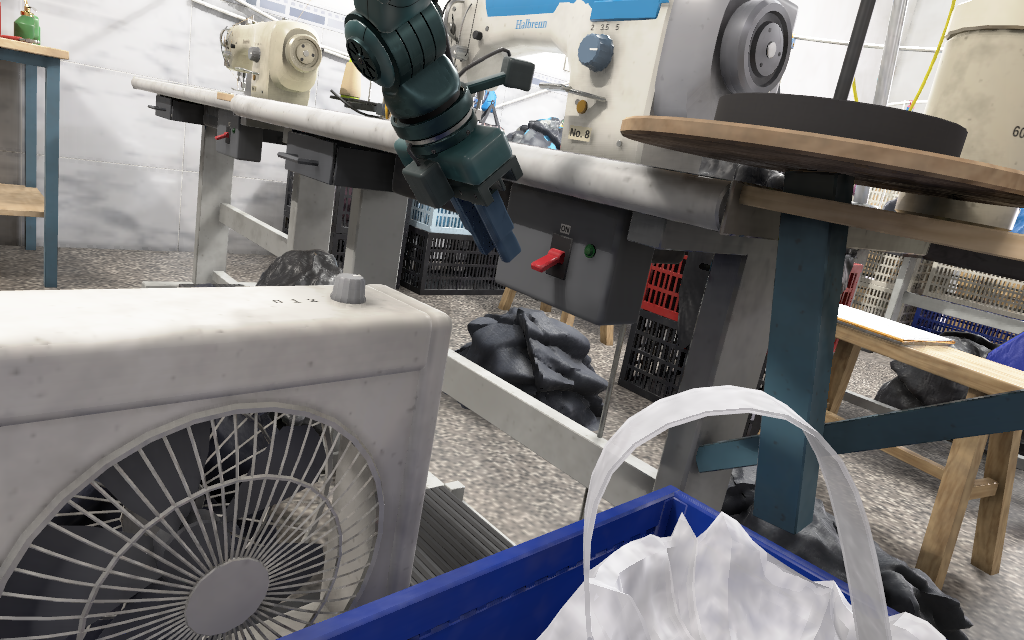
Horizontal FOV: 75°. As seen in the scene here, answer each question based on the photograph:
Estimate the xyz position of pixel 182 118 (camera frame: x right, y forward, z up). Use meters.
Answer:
(-1.052, 2.130, 0.644)

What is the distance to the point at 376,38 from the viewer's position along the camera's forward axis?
1.569 ft

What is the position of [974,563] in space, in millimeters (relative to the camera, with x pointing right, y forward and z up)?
(1106, 1594, -582)

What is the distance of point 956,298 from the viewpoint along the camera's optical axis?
407.8 cm

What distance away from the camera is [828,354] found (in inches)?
20.50

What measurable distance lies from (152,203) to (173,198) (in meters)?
0.092

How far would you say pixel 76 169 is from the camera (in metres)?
2.833

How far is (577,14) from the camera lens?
0.798m

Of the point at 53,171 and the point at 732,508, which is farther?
the point at 53,171

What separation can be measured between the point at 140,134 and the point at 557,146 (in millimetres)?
2101

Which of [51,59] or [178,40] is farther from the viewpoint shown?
[178,40]

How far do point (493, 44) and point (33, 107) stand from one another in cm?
253.4

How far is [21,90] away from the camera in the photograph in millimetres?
2641

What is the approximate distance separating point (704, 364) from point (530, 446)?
1.317 ft

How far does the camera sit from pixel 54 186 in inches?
89.01

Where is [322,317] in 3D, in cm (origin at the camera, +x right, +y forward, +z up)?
(-14.9, 52.5, 0.2)

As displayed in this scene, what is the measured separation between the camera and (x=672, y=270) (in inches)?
88.46

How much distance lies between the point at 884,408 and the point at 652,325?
0.906 metres

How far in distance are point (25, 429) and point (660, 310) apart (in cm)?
205.7

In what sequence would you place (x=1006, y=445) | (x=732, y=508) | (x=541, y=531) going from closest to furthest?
(x=732, y=508) → (x=541, y=531) → (x=1006, y=445)

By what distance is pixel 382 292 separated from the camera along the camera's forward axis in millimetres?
642

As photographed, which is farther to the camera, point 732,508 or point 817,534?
point 732,508

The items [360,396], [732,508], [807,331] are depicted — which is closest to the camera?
[807,331]
